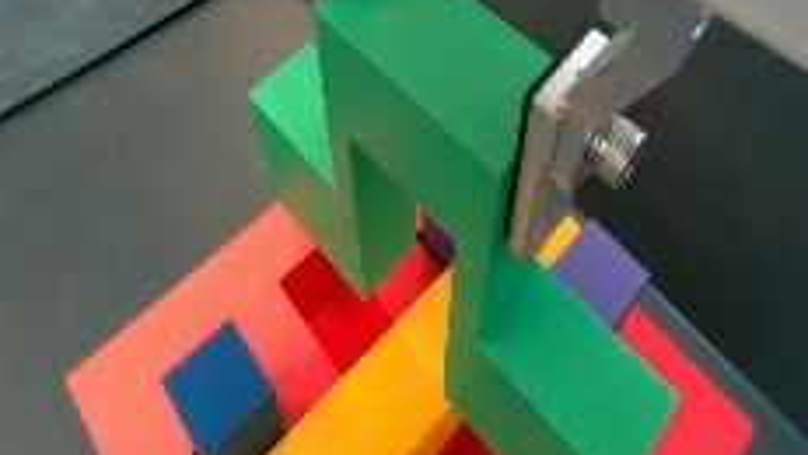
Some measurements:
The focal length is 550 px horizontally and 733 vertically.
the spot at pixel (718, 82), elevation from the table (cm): 10.0
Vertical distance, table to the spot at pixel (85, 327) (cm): 0.0
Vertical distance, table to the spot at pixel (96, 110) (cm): 0.0
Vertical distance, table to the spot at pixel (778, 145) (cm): 9.5
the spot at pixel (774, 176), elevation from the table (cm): 8.4
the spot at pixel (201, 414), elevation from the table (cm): 10.8
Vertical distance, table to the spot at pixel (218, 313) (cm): 5.3
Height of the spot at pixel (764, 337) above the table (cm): 2.4
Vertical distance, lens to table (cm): 29.0
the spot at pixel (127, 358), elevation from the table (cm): 5.3
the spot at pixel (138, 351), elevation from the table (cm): 5.3
